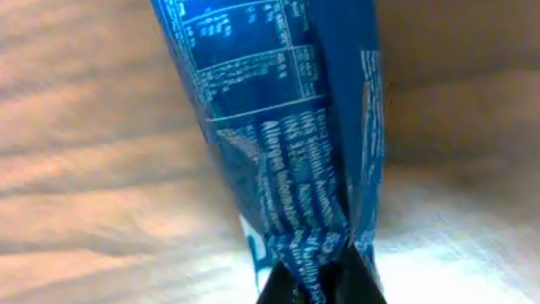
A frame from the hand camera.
What's the camera's distance to the blue snack packet @ [275, 64]?
7.5 centimeters
Checking: how far is the point at [316, 168] from my camera right now?
7.9 centimeters
Is the point at [488, 298] farther from the camera than the point at [253, 59]? True or false?
True
Under 8.2 centimeters from the camera, the point at [64, 78]? True or false?
False
In this picture, how far from the camera is the point at [454, 124]?
10.5 centimeters
I'd like to know the distance between the blue snack packet @ [275, 64] and the point at [253, 59].
0.4 centimeters
Work out how far the point at [525, 202] is from the camera's viewpoint.
10.4 centimeters
